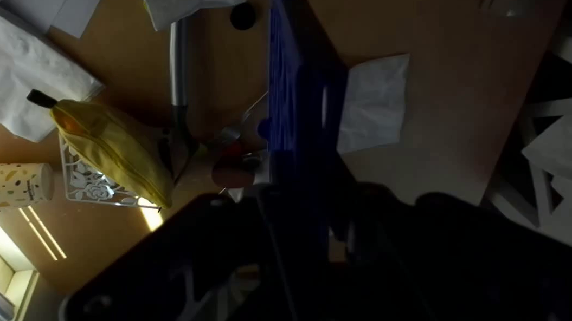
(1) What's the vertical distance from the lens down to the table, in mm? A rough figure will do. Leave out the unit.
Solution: 459
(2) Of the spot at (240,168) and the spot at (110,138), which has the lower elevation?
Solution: spot at (240,168)
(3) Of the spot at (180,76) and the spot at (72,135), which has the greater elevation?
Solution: spot at (72,135)
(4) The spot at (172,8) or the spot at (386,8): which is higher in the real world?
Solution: spot at (172,8)
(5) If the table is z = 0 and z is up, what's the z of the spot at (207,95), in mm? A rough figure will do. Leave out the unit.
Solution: 0
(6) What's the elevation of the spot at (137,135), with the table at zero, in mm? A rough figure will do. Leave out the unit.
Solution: 47
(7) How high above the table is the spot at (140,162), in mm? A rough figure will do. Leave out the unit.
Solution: 75
